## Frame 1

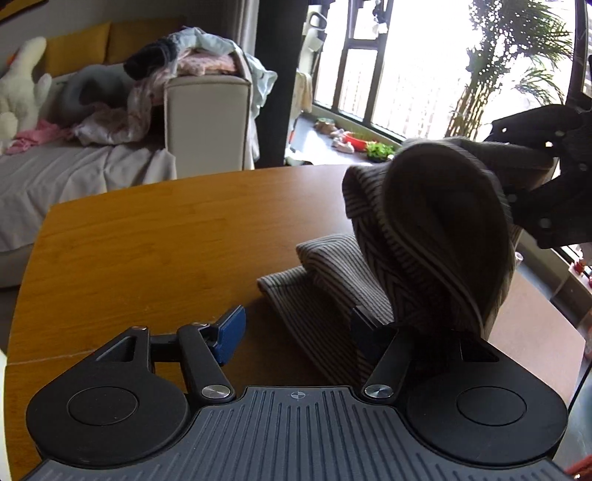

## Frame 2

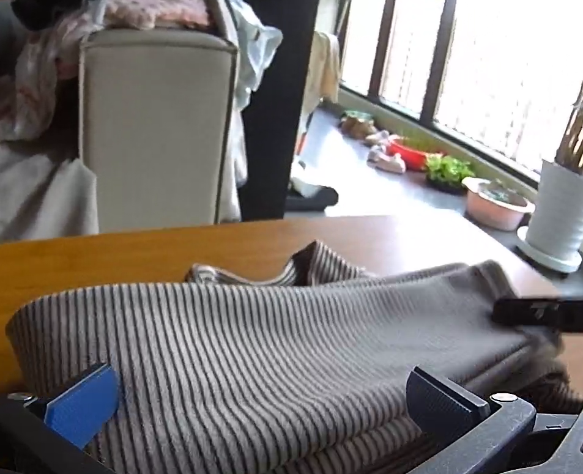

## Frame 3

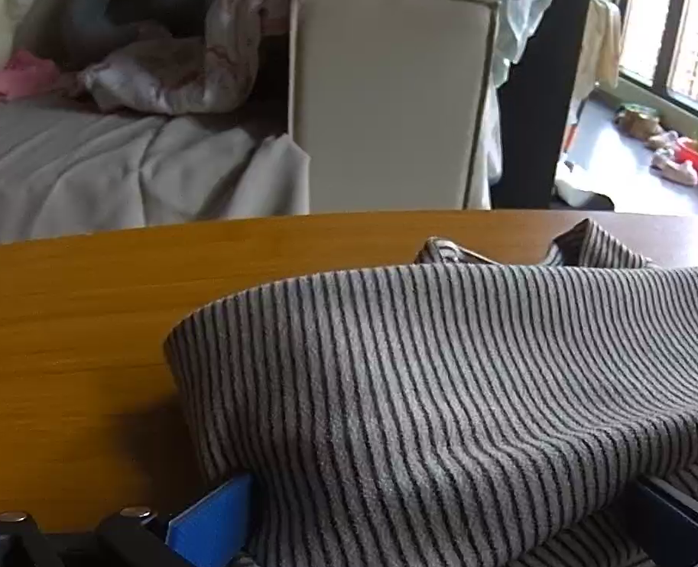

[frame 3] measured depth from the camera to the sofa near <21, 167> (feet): 2
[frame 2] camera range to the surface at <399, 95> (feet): 10
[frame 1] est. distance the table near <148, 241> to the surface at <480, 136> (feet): 7
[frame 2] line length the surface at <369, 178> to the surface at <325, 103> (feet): 6
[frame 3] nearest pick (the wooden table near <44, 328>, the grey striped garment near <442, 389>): grey striped garment
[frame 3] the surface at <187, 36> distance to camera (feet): 3
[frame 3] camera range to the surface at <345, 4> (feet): 2
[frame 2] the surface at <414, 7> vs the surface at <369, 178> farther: surface at <414, 7>
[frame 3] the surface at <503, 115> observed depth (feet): 4
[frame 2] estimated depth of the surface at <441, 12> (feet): 9
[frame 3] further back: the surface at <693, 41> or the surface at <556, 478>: surface at <693, 41>
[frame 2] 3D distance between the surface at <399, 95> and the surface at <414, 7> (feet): 2
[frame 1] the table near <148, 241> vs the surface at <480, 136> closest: table near <148, 241>
